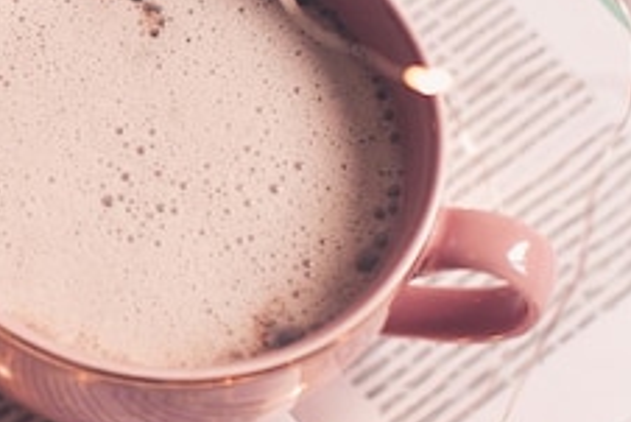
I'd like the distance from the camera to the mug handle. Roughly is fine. 24 inches.
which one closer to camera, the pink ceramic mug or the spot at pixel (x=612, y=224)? The pink ceramic mug.
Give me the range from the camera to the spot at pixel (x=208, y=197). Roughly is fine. 24 inches.
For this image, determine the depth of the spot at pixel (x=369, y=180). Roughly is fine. 24 inches.
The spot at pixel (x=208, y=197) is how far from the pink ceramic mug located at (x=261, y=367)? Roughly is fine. 2 inches.
